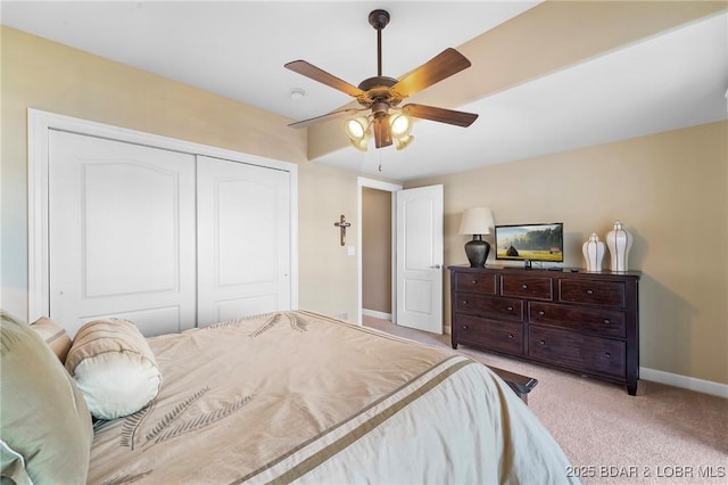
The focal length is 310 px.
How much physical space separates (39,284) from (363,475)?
2493 millimetres

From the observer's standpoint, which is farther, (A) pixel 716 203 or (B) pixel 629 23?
(A) pixel 716 203

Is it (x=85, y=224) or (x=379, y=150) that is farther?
(x=379, y=150)

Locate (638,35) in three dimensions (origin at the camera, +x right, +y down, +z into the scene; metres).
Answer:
(1.34, -1.01, 1.51)

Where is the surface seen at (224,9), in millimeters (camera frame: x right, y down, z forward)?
(-806, -1346, 1798)

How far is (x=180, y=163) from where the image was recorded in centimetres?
266

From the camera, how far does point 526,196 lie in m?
3.52

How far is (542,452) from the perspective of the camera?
1261 mm

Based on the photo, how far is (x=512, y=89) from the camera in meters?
1.95

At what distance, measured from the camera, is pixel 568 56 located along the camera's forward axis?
1.71 m

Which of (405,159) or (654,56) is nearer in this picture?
(654,56)

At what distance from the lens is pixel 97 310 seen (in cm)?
229

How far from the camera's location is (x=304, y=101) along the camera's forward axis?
2889mm

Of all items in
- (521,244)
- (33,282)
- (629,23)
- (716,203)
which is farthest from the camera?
(521,244)

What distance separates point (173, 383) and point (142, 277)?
1.66m

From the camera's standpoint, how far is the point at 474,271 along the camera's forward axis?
3.37m

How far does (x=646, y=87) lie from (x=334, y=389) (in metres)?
2.50

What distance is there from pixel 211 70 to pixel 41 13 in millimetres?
928

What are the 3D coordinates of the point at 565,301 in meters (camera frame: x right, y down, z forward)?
(1.82, 0.53, 2.80)

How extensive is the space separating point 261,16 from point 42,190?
183 centimetres

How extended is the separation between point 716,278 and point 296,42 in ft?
12.1

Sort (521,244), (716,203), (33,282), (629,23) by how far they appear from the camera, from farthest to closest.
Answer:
(521,244) → (716,203) → (33,282) → (629,23)

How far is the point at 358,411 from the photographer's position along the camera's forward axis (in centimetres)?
97
